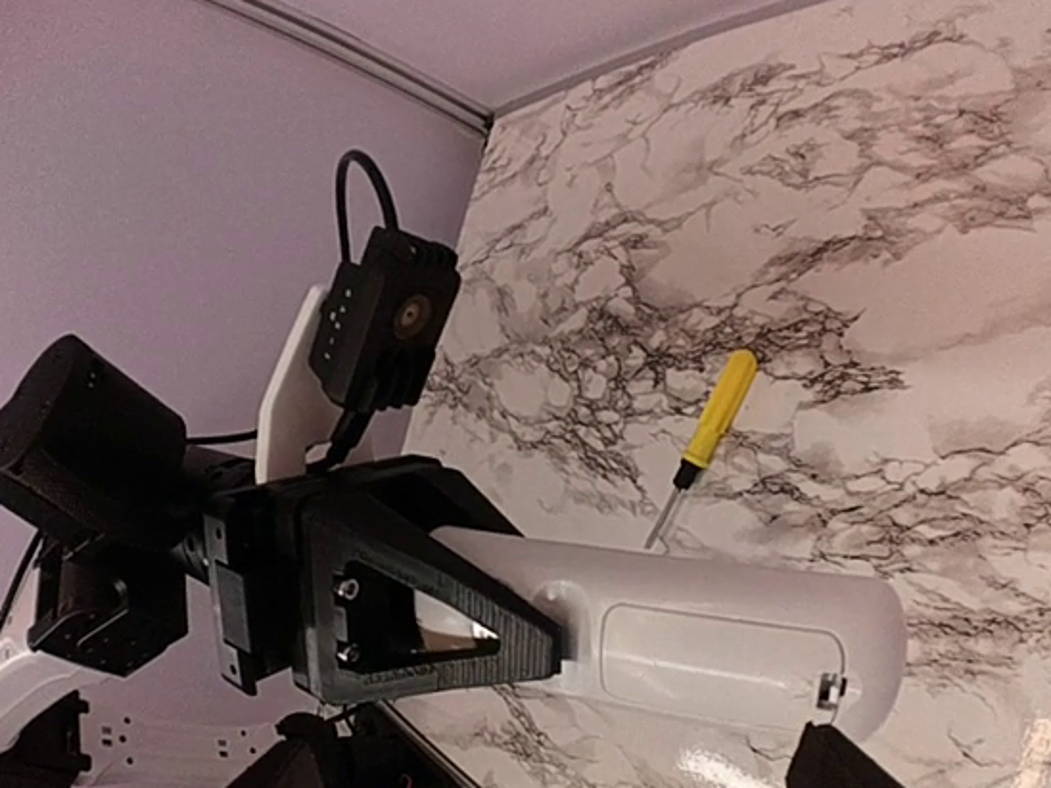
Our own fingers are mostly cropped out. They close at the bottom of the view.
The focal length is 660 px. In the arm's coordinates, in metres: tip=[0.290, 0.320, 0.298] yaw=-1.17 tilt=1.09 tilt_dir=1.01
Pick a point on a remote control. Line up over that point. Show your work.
Remote control: pixel (712, 639)
Going straight down, the gripper lands at: (784, 725)
Gap right in the image ~ -0.013 m
Gap up in the image ~ 0.023 m
Image right, in the arm's axes = (cos(yaw), sin(yaw)) = (cos(-1.17), sin(-1.17)) = (0.390, -0.921)
Image up, in the arm's axes = (-sin(yaw), cos(yaw)) = (0.921, 0.390)
Move = gap right * image right + gap up * image up = -0.013 * (0.390, -0.921) + 0.023 * (0.921, 0.390) = (0.016, 0.021) m
Target = tip + move = (0.290, 0.320) + (0.016, 0.021) = (0.306, 0.341) m
Length of the move = sqrt(0.016**2 + 0.021**2) = 0.026 m
Lined up to begin with (within 0.02 m)? 0.026 >= 0.02, so no
